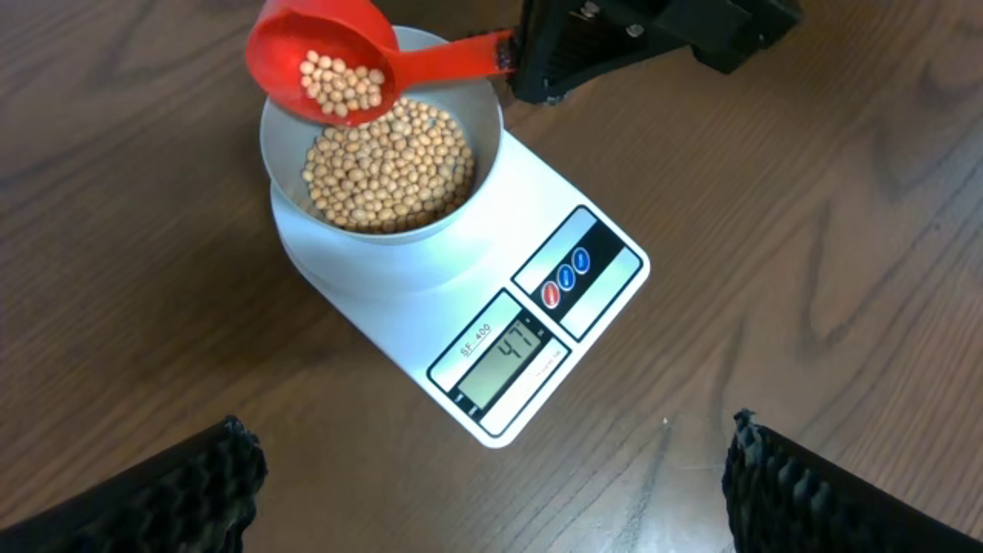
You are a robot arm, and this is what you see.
Query: Question for the scene: gripper goes 400 mm ahead in its facing direction — is the white scale at column 592, row 277 still beyond it? Format: JSON
Result: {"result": false}
Query: how far forward must the claw go to be level with the pale bowl at column 390, row 257
(in mm) Format: JSON
Result: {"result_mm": 183}
Query: What is the projected distance from the fingertips to the red scoop at column 320, row 65 along the approach direction in mm? Format: JSON
Result: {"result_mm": 180}
Query: If the end effector should aim straight at the red scoop at column 320, row 65, what in-plane move is needed in mm? Format: JSON Use signs: + is right and down.
Result: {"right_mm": -81, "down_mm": -59}
Query: Is the white scale at column 592, row 277 on the gripper's line, within 40 mm? Format: JSON
Result: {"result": false}
Query: The gripper must shift which way to line up with the pale bowl at column 390, row 257, left or right? Format: JSON
Result: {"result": "left"}
